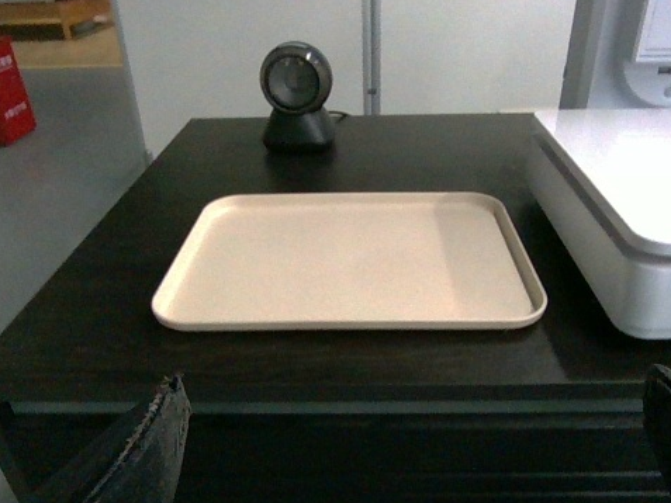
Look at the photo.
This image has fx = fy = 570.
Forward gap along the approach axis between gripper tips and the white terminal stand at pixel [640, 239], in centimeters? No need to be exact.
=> approximately 23cm
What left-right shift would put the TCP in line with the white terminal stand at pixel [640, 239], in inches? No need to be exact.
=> 7in to the right
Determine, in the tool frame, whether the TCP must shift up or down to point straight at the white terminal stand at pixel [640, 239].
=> down
